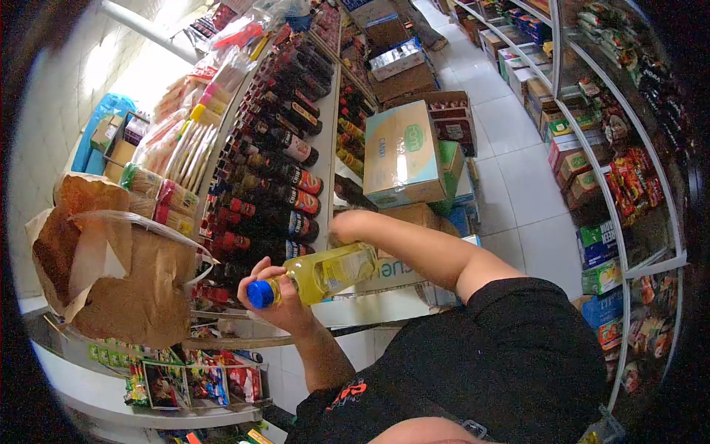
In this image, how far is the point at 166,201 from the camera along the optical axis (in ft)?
0.846

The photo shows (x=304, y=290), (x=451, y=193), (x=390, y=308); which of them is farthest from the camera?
(x=451, y=193)

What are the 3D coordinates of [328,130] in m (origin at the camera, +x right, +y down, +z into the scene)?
(-0.110, -0.316, 0.844)

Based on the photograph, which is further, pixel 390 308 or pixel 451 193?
pixel 451 193

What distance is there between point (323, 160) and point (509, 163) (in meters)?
1.242

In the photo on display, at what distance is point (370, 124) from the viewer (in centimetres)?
83.7

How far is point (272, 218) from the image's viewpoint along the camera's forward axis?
58.9 centimetres

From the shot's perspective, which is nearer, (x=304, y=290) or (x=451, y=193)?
(x=304, y=290)

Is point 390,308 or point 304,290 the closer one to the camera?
point 304,290

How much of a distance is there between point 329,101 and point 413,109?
0.371 metres

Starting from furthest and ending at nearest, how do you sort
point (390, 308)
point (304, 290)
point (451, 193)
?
1. point (451, 193)
2. point (390, 308)
3. point (304, 290)

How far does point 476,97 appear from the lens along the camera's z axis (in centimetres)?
148.4

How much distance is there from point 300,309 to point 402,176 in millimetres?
522

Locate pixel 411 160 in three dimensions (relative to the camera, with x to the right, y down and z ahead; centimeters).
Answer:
(17.5, -15.9, 69.0)

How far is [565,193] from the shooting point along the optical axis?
2.806 feet

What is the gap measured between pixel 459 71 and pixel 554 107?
44.95 inches

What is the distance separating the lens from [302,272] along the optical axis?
1.009ft

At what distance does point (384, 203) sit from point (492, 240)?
976 mm

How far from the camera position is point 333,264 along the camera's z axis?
34.0cm

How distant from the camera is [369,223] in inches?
16.35

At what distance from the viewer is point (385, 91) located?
1.286m

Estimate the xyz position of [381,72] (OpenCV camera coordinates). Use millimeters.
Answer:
(156, -855, 1215)

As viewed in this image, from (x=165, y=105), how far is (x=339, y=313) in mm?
828
